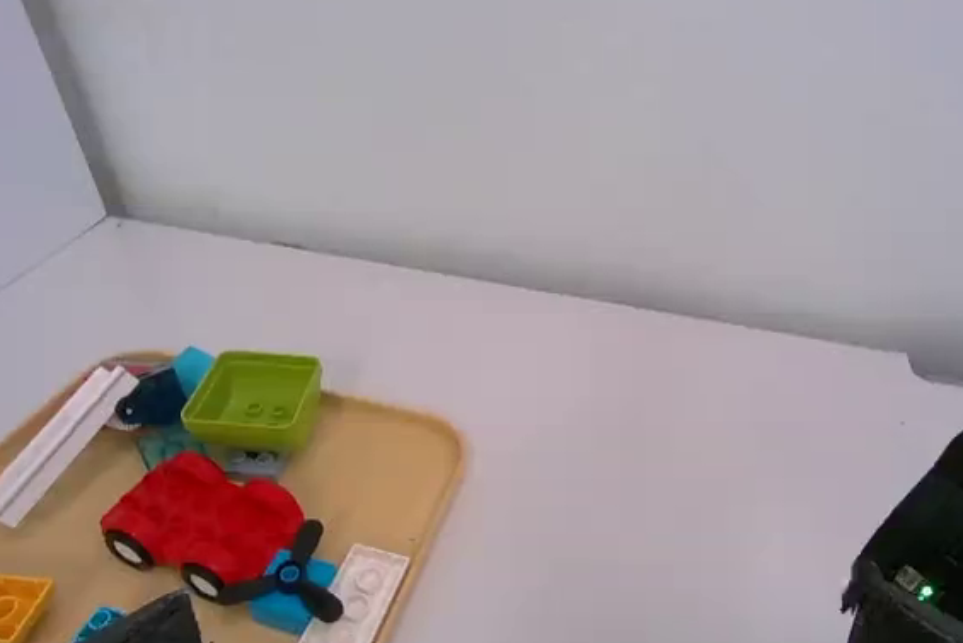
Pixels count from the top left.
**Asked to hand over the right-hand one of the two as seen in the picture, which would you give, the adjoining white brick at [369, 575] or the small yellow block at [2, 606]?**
the adjoining white brick

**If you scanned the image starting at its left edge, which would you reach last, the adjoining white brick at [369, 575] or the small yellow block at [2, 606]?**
the adjoining white brick

